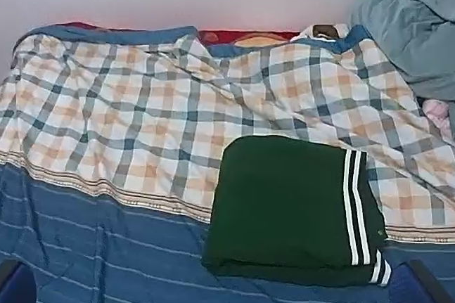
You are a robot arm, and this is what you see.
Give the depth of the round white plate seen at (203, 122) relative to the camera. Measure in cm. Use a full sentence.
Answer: No round white plate in view, so I can't say.
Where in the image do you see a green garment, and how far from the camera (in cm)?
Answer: (289, 211), 78.5 cm
